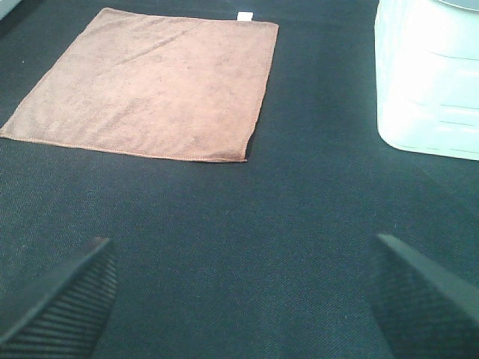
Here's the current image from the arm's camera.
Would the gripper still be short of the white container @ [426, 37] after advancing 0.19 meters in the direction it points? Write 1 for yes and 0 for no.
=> 1
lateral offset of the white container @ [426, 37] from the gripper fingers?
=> Just about 6.9 inches right.
